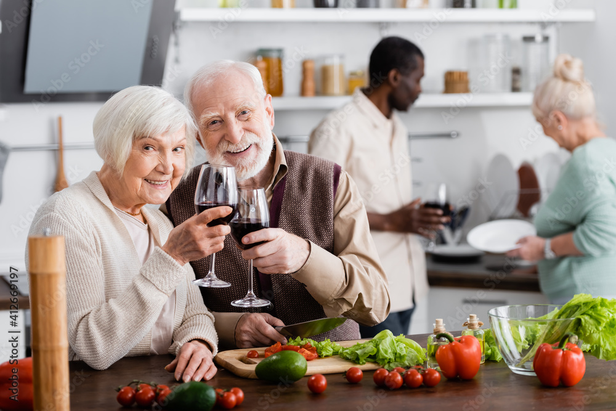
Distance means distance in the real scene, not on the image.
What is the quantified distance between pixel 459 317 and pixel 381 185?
88 centimetres

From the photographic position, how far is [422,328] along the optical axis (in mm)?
3432

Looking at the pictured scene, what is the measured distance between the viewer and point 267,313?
1690mm

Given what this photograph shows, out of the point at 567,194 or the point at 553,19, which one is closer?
the point at 567,194

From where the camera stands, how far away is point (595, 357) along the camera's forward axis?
4.56 feet

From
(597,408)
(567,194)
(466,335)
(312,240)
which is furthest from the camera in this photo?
(567,194)

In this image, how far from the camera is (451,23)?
3.71 metres

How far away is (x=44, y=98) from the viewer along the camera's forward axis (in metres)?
3.04

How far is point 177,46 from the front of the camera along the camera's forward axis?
10.8 ft

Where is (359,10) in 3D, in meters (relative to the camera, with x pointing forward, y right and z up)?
(3.29, 0.25, 0.96)

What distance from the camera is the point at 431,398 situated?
1.20 meters

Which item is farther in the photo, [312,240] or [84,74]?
[84,74]

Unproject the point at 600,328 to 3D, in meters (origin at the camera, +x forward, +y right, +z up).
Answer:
(1.32, 0.58, -0.24)

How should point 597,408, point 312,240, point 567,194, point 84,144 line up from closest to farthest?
point 597,408 < point 312,240 < point 567,194 < point 84,144

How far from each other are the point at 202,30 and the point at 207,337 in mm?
2216

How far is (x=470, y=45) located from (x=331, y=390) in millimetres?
2920

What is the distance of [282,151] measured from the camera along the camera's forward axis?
182 cm

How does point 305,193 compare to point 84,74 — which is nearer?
point 305,193

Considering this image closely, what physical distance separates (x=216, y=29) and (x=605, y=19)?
6.80 ft

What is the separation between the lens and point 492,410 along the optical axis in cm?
114

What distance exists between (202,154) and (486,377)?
2.31 metres

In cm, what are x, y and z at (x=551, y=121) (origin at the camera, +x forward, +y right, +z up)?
(279, 101, 35)

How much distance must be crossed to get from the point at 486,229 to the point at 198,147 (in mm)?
1497
